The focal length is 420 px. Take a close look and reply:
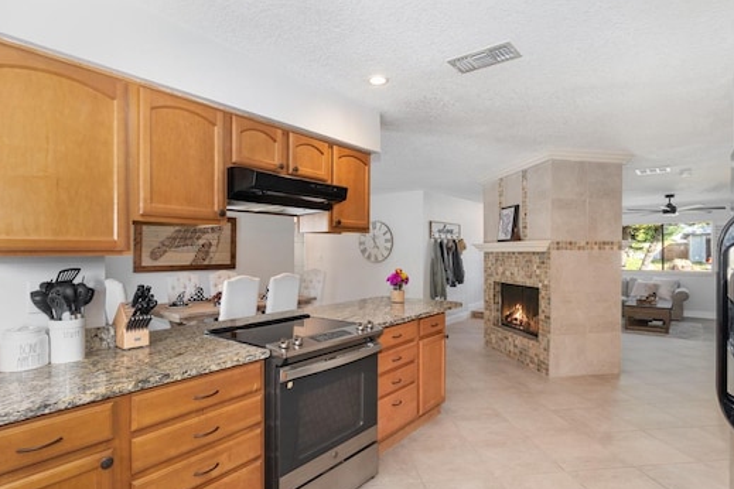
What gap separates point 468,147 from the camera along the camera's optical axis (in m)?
4.28

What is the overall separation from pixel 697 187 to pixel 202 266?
279 inches

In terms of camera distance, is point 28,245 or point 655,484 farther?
point 655,484

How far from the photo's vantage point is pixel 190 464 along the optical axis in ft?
5.19

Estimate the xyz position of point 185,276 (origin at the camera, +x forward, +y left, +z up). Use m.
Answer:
(4.58, 1.99, -0.36)

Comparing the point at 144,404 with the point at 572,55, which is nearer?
the point at 144,404

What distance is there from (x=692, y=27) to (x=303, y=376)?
242 cm

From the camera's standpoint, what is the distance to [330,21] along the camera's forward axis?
1.95 metres

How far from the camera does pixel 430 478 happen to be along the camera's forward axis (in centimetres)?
238

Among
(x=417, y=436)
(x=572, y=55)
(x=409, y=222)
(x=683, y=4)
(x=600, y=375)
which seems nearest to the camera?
(x=683, y=4)

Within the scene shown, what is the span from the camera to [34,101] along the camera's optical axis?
1.58 meters

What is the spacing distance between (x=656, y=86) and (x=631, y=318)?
5.42 metres

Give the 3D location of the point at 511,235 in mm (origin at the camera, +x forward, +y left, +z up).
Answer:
(5010, -1701, 100)

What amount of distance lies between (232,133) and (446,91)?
1396mm

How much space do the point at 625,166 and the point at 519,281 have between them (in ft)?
6.11

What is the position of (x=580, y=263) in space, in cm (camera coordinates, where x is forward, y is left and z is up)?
(446, -225, -21)

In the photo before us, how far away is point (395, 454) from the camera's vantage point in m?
2.68

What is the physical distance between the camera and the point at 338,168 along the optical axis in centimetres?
290

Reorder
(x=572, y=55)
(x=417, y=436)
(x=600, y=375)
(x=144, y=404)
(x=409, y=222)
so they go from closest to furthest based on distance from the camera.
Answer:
1. (x=144, y=404)
2. (x=572, y=55)
3. (x=417, y=436)
4. (x=600, y=375)
5. (x=409, y=222)

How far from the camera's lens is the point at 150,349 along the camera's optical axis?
186 centimetres

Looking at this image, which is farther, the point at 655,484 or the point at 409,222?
the point at 409,222

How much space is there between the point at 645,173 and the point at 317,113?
15.4 ft

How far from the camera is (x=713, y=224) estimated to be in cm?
851
